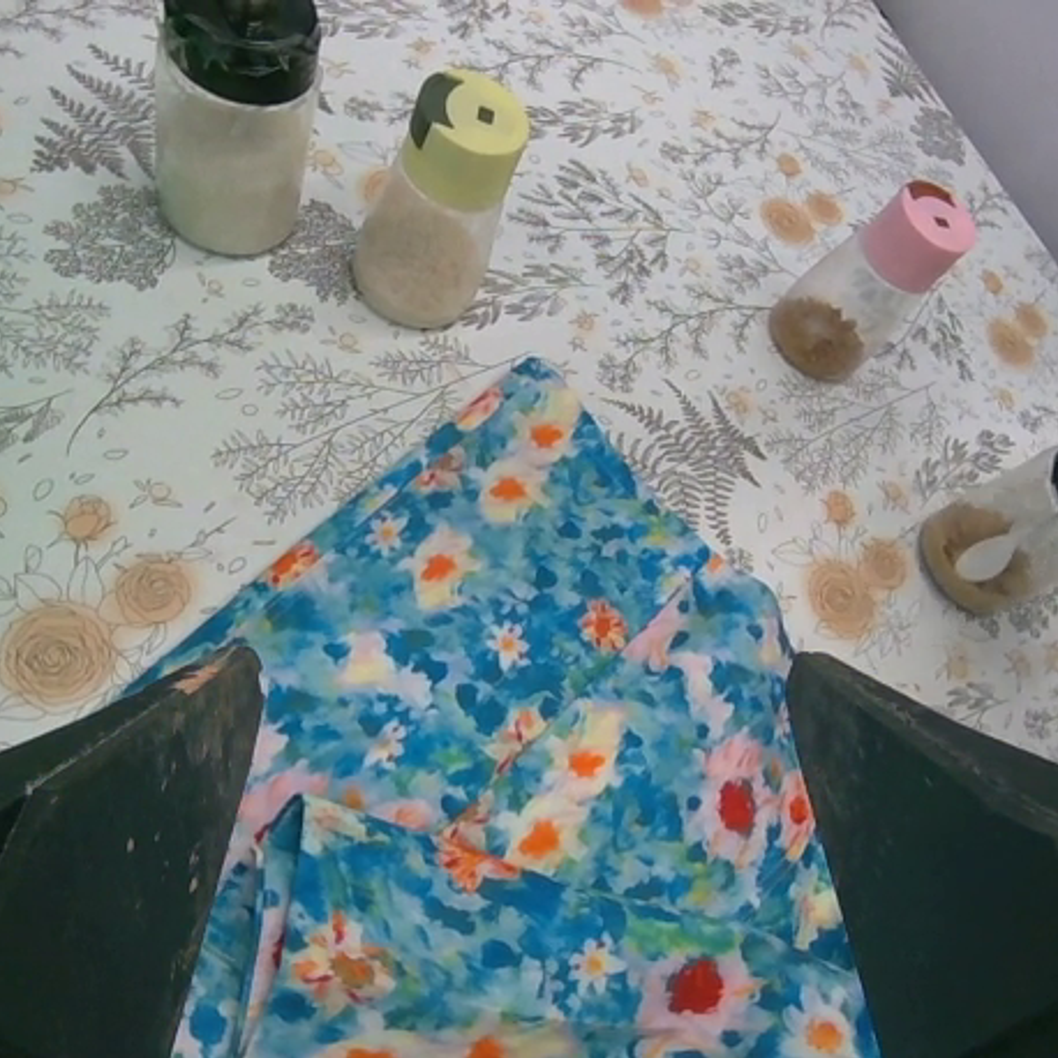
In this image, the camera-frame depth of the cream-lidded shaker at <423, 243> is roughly 401 millimetres.
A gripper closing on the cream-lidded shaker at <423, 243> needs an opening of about 50 millimetres.
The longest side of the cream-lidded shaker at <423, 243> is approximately 114 millimetres.
